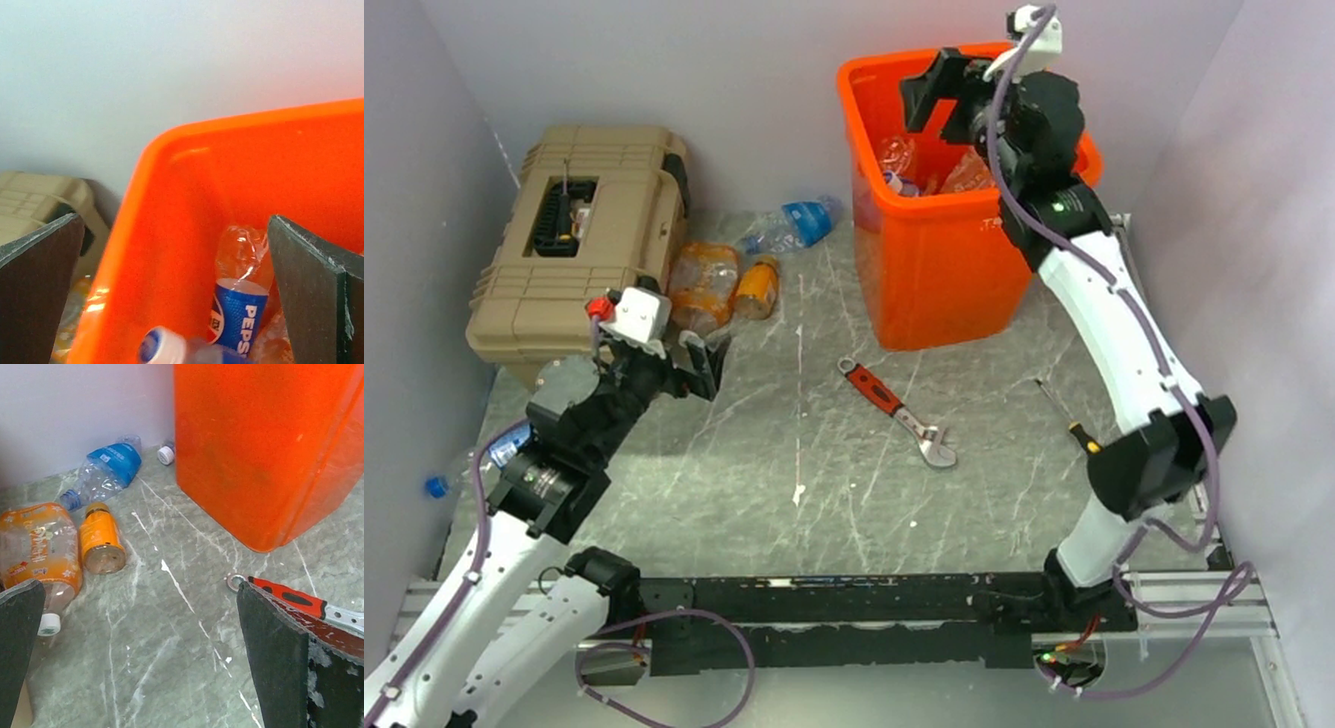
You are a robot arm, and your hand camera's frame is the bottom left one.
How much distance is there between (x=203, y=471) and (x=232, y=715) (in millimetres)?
343

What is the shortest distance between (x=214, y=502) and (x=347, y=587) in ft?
0.76

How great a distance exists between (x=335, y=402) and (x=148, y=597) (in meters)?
0.32

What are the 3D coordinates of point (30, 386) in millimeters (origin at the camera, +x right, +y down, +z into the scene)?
(-239, -252, 509)

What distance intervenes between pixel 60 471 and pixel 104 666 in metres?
0.40

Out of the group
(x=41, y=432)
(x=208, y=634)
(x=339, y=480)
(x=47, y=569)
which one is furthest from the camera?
(x=41, y=432)

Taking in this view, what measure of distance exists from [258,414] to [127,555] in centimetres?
27.1

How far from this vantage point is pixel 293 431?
36.4cm

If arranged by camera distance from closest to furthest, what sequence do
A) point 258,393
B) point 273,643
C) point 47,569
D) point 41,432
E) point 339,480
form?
1. point 273,643
2. point 258,393
3. point 47,569
4. point 339,480
5. point 41,432

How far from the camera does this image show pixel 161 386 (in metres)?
0.62

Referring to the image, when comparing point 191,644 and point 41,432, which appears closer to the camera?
point 191,644

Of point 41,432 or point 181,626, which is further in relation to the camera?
point 41,432

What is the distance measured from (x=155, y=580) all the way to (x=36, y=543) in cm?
17.8

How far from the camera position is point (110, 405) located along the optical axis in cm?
59.5

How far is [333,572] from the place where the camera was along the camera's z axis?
1.711 feet

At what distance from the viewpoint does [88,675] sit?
404 millimetres

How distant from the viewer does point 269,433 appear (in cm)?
39.0

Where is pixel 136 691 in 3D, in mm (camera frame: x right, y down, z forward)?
(-55, 174, 396)

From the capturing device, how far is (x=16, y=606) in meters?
0.12

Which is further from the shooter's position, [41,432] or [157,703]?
[41,432]

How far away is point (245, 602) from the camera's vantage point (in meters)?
0.14

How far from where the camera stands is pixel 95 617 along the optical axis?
1.481 ft

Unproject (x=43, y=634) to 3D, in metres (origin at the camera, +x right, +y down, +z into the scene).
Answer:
(-0.173, 0.110, 0.404)
